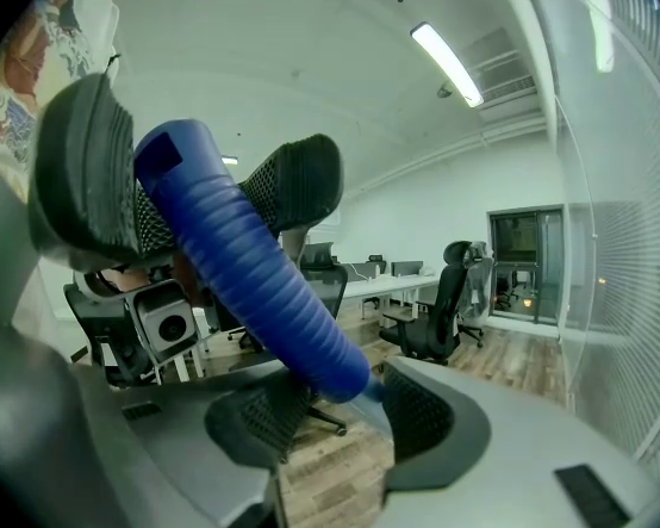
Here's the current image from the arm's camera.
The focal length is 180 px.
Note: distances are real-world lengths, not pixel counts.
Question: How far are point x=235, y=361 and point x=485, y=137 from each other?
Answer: 5.14 m.

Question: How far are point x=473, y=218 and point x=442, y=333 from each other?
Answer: 2.68 m.

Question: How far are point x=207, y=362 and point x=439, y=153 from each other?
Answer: 5.17 m.

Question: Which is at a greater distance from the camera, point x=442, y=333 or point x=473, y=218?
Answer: Point x=473, y=218.

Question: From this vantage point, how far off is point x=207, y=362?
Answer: 1.95 m.

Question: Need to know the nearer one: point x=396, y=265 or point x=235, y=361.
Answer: Point x=235, y=361.

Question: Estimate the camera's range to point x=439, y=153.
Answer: 2.86 m.

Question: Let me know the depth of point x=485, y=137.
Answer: 2.06 m.

